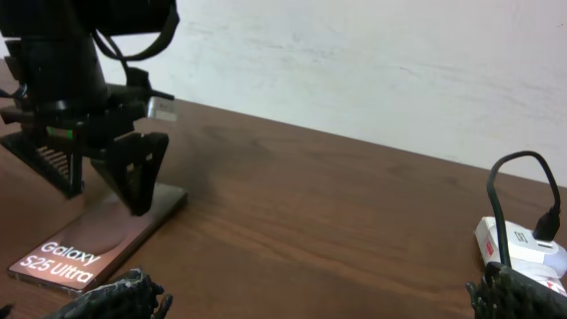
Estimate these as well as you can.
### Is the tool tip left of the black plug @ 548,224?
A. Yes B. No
A. Yes

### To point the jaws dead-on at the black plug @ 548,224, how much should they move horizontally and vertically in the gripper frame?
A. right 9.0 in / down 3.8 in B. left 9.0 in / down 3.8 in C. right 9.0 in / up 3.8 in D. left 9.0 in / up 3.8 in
A. right 9.0 in / down 3.8 in

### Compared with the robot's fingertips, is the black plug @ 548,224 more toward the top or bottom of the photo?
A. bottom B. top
B. top

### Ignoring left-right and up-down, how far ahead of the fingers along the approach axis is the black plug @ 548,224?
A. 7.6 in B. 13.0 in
A. 7.6 in

